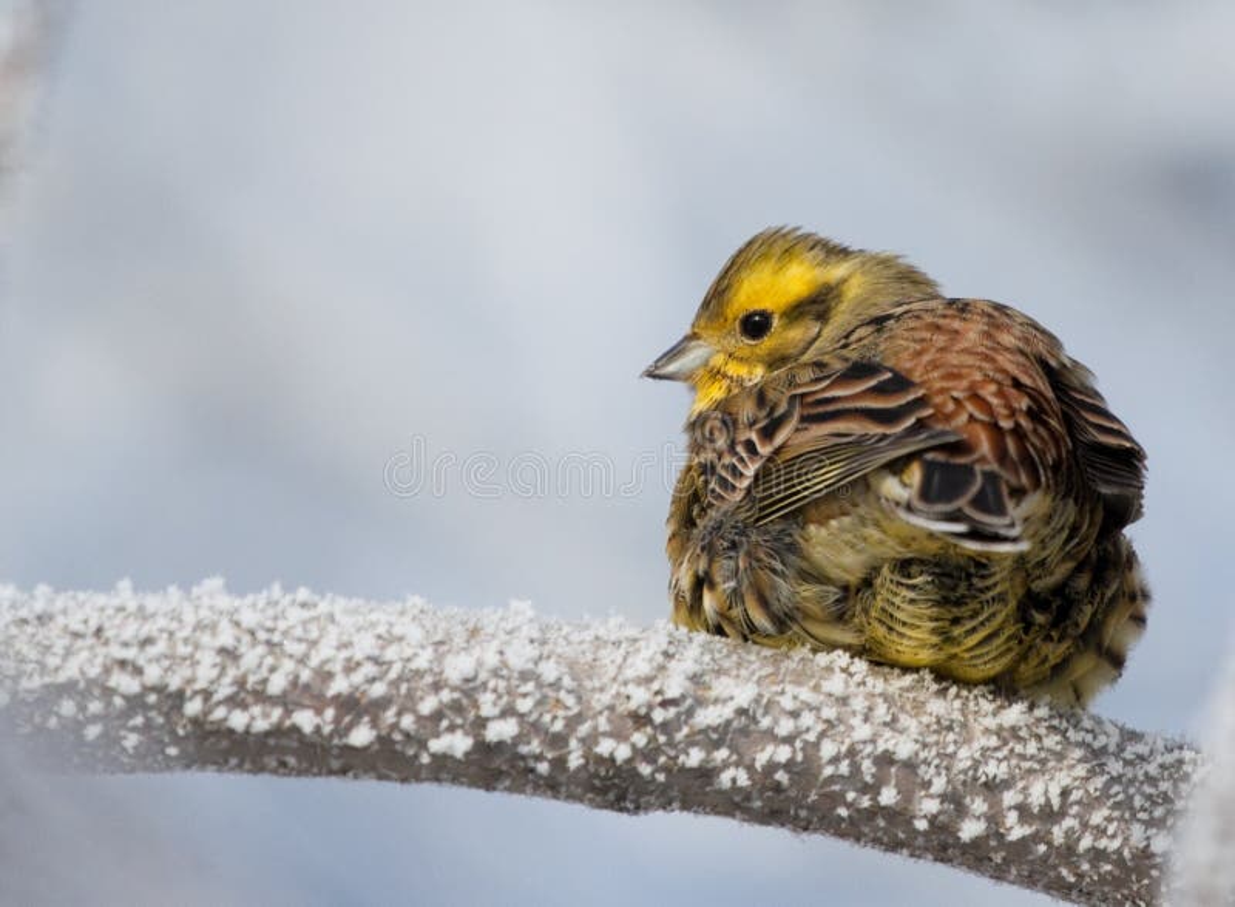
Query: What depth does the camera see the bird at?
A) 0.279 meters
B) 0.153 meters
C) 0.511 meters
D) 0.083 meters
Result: A
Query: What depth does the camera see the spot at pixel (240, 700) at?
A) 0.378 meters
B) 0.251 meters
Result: B
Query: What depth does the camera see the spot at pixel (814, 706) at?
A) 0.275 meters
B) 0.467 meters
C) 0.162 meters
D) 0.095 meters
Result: A
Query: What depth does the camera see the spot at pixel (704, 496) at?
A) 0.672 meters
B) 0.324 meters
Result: B
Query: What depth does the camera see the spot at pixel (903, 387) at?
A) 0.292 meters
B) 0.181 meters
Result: A
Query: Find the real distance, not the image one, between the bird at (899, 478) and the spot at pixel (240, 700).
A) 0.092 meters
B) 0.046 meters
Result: A
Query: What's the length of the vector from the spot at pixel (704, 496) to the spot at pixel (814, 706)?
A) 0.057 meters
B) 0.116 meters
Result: A
